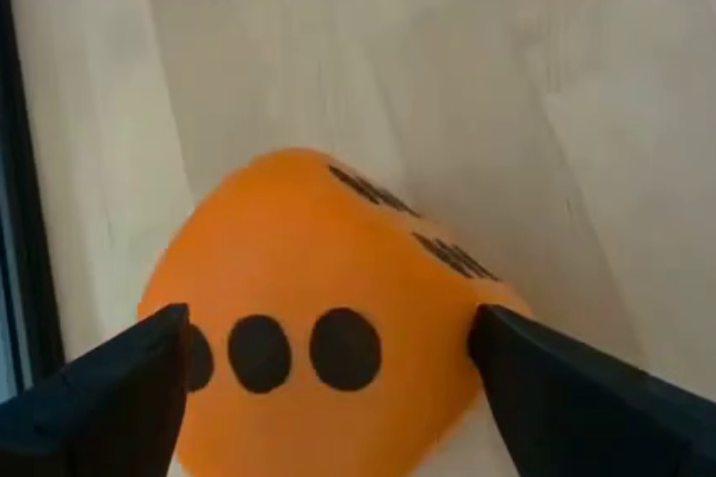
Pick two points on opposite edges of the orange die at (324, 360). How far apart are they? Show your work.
True size: about 7.5 cm
Opposite edges: (180, 231), (426, 452)
Size in the image = sqrt((426 - 180)^2 + (452 - 231)^2) = 331 px
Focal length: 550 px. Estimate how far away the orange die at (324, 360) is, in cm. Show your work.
Depth = focal length * true size / size in the image = 550 * 7.5 / 331 = 12.5 cm
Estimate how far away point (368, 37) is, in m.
0.20
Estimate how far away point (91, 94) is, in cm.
28.0
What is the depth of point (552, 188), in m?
0.17
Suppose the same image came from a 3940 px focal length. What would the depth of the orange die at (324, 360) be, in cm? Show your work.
Depth = focal length * true size / size in the image = 3940 * 7.5 / 331 = 89.3 cm
